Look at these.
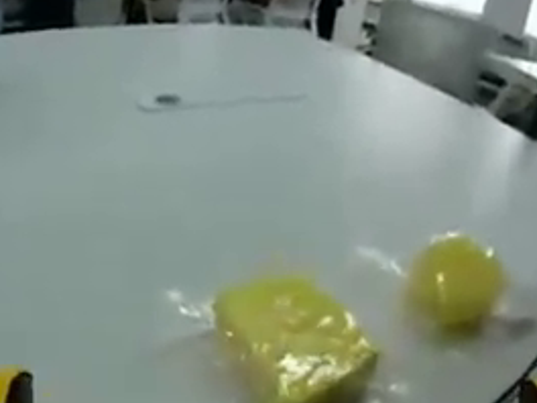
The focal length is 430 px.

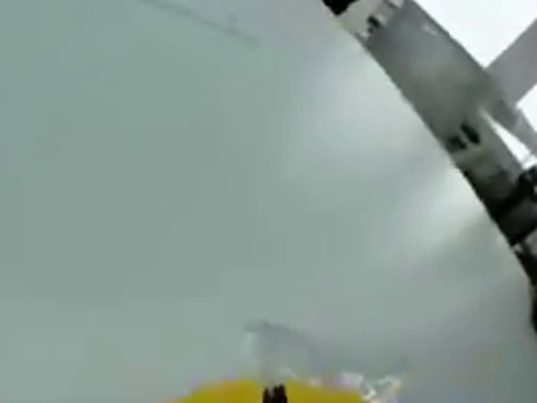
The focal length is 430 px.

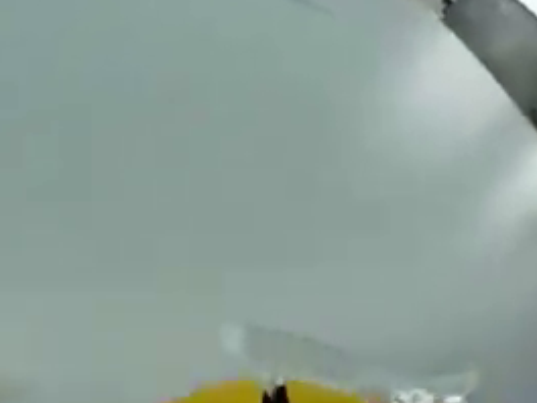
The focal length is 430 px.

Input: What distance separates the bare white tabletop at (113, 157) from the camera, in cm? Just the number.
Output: 18.5
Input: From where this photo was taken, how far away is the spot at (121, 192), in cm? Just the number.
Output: 17.6
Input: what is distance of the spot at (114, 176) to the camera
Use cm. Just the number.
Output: 18.1
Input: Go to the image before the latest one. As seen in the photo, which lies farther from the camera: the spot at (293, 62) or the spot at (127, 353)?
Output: spot at (293, 62)
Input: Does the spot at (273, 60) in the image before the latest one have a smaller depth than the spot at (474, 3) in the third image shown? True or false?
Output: True.
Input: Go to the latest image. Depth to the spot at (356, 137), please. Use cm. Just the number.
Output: 30.0
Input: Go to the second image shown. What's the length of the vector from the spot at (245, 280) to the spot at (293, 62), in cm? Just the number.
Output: 37.7
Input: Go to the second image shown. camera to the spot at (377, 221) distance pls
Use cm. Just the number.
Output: 39.7
